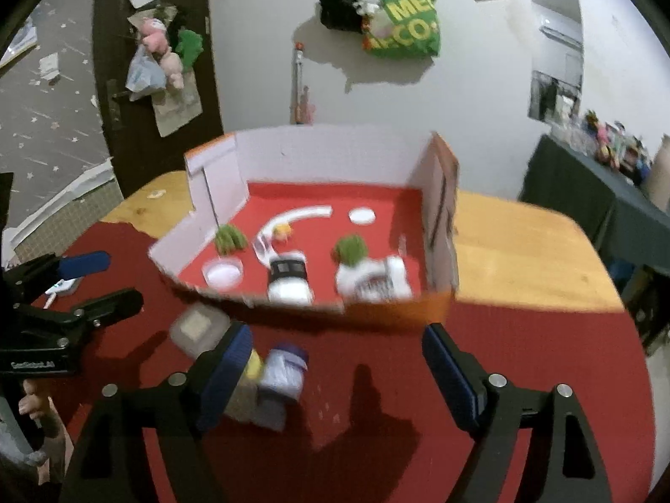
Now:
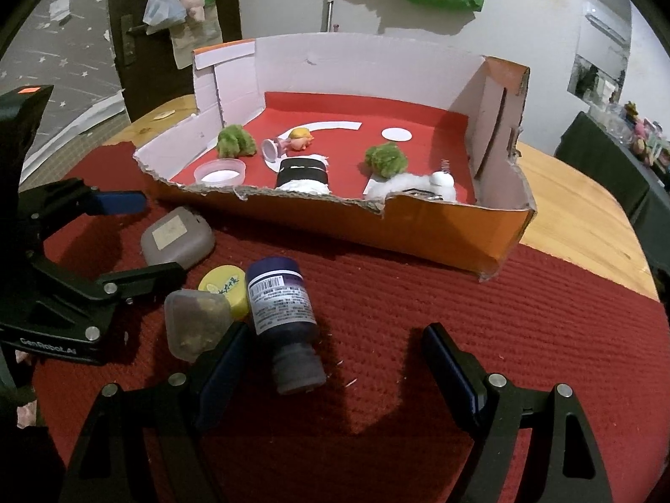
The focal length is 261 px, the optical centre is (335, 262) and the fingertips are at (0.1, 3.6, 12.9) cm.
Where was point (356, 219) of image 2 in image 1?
[330, 316]
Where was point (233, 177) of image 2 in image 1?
[234, 275]
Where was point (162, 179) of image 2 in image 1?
[183, 284]
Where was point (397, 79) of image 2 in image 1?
[359, 164]
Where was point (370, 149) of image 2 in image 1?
[338, 241]
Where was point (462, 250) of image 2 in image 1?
[412, 322]
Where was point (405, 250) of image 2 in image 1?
[371, 324]
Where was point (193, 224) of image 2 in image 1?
[212, 318]
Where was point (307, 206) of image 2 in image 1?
[297, 311]
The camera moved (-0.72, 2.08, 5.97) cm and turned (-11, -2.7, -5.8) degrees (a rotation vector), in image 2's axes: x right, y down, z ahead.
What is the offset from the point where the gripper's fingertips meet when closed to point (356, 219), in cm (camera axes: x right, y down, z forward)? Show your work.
In image 1: (330, 316)
Lens distortion: small
Without the rotation = (330, 316) rotated by (11, 2.7, 5.8) degrees = (339, 265)
Shift in y = 265 − 219 = 46 px
Pixels from centre = 265 − 262 = 3 px
Depth = (focal length × move down − pixels from centre × move ahead) / shift = (261 × 2.08 − 3 × 5.97) / 46 = (542.88 − 17.91) / 46 = 524.97 / 46 = 11.4 cm
Right of the camera = (x − centre x) × depth / focal length = (356 − 335) × 11.4 / 261 = 0.9 cm
Down from the camera = (y − centre y) × depth / focal length = (219 − 262) × 11.4 / 261 = -1.9 cm
From the fingertips = (right, down, depth) − fingertips = (0.9, -1.9, 11.4) − (0.1, 3.6, 12.9) = (0.8, -5.5, -1.5) cm
Between the fingers? no
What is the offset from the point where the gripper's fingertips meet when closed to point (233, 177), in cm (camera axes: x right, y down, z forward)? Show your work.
In image 1: (234, 275)
Lens distortion: too large to triangulate
Depth by eye ≈ 17.5 cm
Right of the camera ≈ -7.5 cm
Down from the camera ≈ -6.3 cm
From the fingertips = (right, down, depth) − fingertips = (-7.5, -6.3, 17.5) − (0.1, 3.6, 12.9) = (-7.6, -9.9, 4.6) cm
Between the fingers? no
